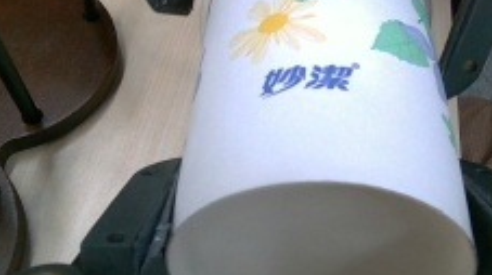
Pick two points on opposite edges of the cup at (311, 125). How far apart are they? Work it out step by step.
Real size ~ 4.2 cm
Edge pixels: (189, 125), (451, 125)
Size in the image = 451 - 189 = 262 px
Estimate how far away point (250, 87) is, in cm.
7.1
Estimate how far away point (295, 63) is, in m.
0.070
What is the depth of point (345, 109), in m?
0.065
